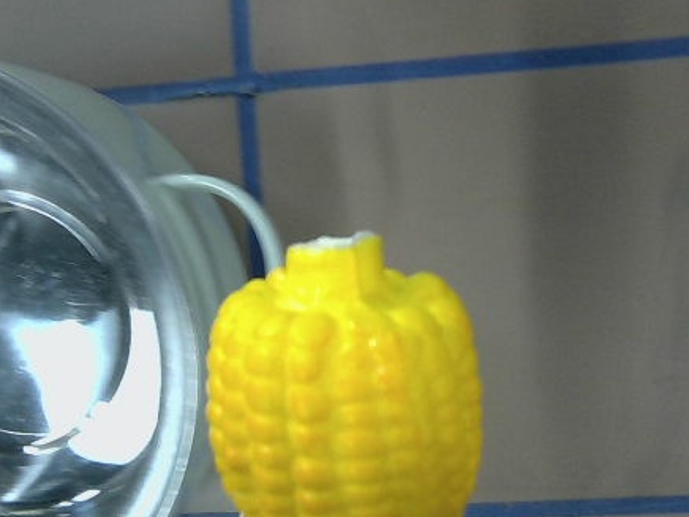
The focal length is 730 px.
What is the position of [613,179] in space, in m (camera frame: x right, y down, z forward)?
(0.136, -0.040, 0.385)

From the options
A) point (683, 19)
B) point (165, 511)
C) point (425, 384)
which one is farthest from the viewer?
point (683, 19)

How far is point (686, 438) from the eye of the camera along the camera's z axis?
397 millimetres

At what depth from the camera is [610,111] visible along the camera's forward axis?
38.2cm

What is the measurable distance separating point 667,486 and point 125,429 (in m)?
0.285

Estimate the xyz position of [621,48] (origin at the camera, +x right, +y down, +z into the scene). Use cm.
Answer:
(13.7, -10.4, 37.9)

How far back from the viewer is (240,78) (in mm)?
382

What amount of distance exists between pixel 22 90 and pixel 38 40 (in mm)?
149

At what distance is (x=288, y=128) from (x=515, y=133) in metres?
0.116

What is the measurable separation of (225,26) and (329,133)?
77 mm

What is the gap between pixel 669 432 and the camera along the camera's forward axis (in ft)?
1.300

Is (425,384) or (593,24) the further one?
(593,24)

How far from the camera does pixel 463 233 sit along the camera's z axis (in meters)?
0.388

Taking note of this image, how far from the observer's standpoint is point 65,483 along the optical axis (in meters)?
0.341

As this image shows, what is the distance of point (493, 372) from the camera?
1.294 ft

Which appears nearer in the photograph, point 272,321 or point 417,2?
point 272,321

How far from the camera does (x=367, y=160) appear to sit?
385 mm

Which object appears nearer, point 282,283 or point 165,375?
point 282,283

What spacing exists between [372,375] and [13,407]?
1.021ft

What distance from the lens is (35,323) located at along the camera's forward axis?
362mm

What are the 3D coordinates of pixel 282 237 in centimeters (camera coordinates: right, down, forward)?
(-3.3, -1.1, 38.8)

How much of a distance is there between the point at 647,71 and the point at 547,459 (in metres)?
0.205

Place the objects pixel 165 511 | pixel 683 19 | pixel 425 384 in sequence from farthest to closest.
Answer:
1. pixel 683 19
2. pixel 165 511
3. pixel 425 384
